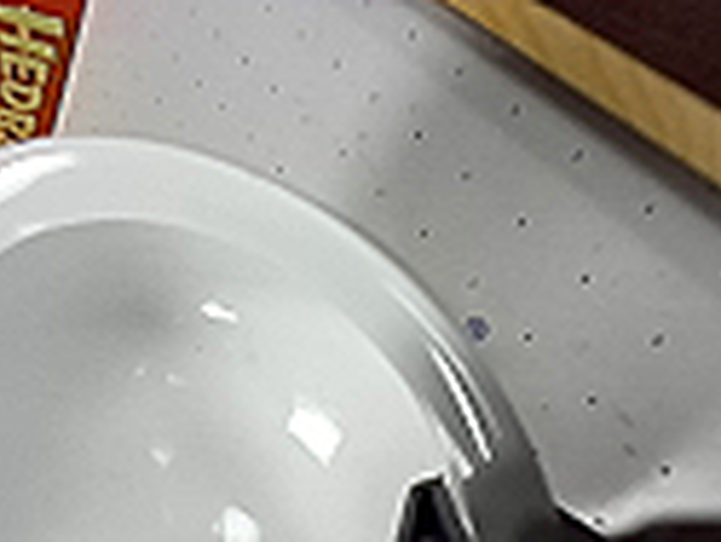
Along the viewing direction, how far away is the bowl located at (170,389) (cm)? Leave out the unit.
16

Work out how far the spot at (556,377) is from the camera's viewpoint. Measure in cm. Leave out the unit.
15

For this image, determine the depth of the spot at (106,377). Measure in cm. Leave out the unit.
16

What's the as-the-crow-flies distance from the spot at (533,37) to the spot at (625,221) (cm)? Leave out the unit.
5

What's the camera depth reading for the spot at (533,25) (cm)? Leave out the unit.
13

